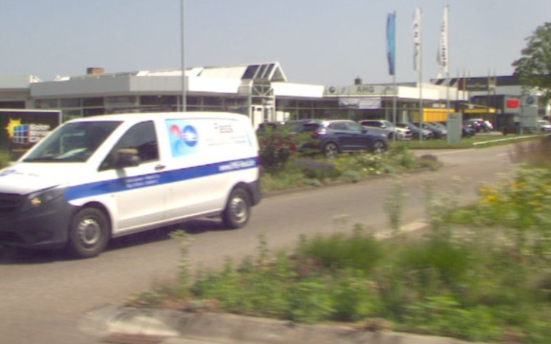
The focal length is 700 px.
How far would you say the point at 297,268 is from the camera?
7635mm

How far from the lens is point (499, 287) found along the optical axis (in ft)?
22.9

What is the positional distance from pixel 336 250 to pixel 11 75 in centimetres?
5110

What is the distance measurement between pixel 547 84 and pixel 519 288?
237 feet

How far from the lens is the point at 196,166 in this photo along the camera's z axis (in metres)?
10.6

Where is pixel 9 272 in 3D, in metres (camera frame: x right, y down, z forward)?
(-3.11, 1.14, 7.96)

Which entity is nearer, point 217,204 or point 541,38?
point 217,204

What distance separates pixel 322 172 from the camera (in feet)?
63.3

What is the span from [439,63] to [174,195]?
34001mm

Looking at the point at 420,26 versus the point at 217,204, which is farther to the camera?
the point at 420,26

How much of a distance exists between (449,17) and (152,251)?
36455mm

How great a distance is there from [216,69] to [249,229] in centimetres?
4617

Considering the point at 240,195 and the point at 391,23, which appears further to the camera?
the point at 391,23

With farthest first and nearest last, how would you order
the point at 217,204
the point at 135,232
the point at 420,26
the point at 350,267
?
the point at 420,26
the point at 217,204
the point at 135,232
the point at 350,267

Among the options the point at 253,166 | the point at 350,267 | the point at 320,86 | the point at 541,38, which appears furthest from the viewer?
the point at 541,38

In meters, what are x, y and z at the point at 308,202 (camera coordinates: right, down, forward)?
(0.67, 0.65, 15.82)

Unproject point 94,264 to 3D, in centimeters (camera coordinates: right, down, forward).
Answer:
(-226, 111, 861)

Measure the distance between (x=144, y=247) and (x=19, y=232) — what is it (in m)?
1.88

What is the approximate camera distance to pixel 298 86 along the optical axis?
6158 centimetres

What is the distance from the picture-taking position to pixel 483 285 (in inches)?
272

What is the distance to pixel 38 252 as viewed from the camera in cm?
946

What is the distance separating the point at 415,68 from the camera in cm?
4249

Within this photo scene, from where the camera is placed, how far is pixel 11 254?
9277 millimetres
